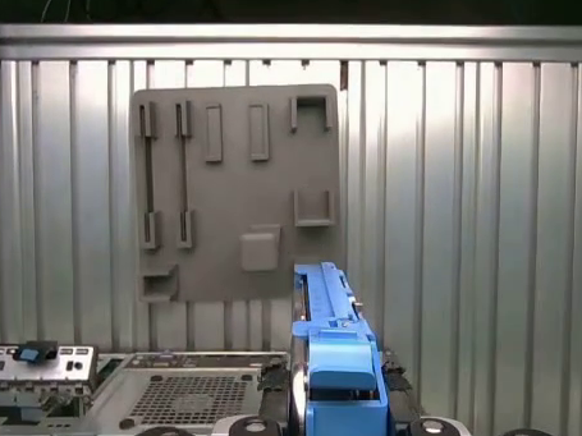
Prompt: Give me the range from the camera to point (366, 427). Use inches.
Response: about 5.1 inches

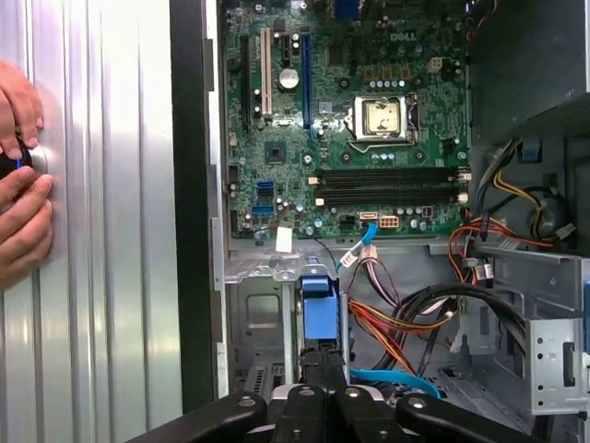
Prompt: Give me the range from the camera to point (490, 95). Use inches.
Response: about 13.7 inches

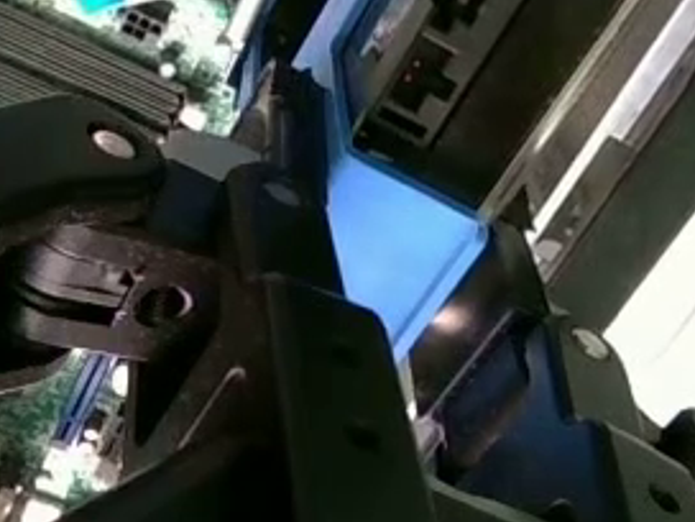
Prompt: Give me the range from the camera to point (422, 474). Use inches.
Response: about 3.2 inches

